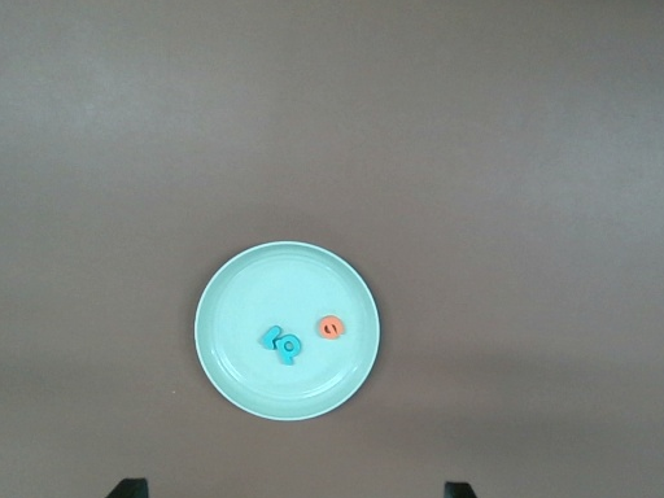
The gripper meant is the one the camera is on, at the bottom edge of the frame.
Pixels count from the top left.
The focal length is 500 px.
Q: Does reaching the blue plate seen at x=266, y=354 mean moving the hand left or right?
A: left
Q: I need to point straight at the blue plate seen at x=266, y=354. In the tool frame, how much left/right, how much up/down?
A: 0.061 m to the left, 0.035 m down
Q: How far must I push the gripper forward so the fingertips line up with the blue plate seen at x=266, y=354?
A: 0.397 m
